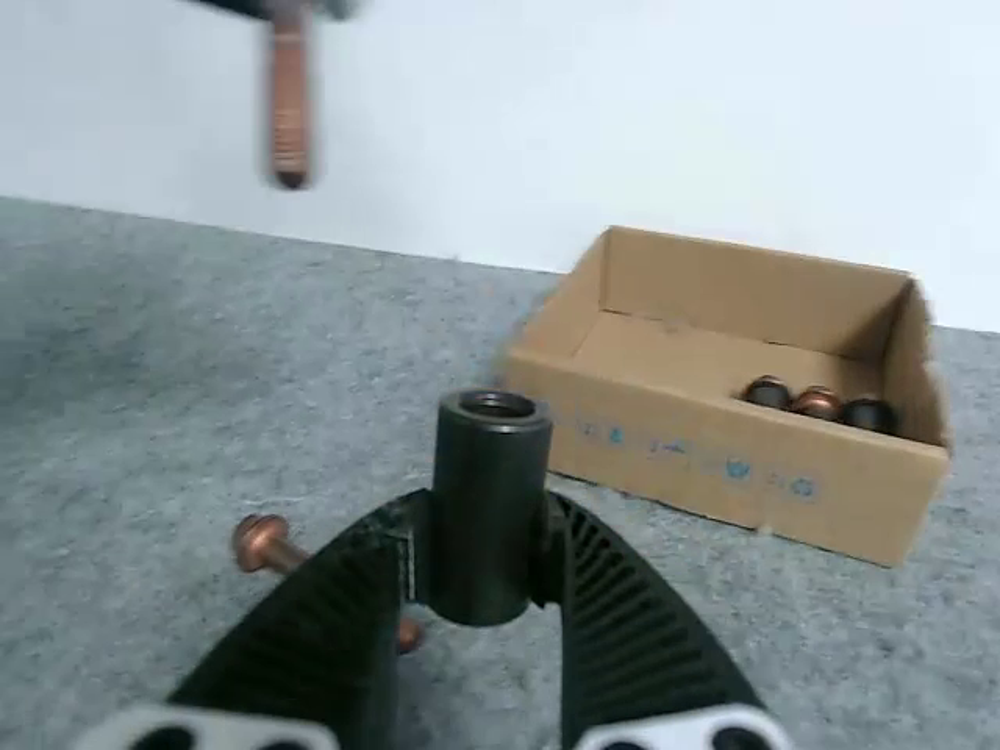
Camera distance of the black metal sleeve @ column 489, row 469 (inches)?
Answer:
4.3 in
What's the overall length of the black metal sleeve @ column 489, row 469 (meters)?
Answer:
0.039 m
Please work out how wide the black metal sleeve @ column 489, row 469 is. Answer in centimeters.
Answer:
1.8 cm
